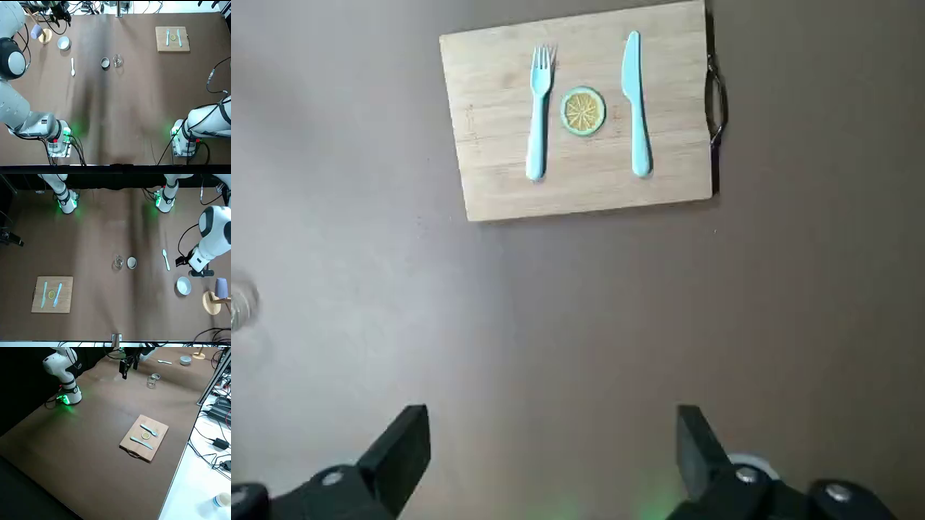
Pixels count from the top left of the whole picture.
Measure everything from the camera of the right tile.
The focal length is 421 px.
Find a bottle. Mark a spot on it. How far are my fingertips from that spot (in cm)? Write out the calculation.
Where the fingertips would meet: pixel (556, 409), depth ≈ 15.6 cm
Bottle: pixel (237, 304), depth ≈ 65.2 cm
Forward = object depth − fingertip depth = 65.2 − 15.6 = 49.6 cm
Right of the fingertips ≈ -52.7 cm
Down from the fingertips ≈ 1.1 cm
Straight-line distance = √(forward² + right² + down²) = √(49.6² + (-52.7)² + 1.1²) = 72.4 cm
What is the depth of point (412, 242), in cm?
60.9
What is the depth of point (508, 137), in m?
0.554
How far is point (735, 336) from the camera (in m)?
0.601
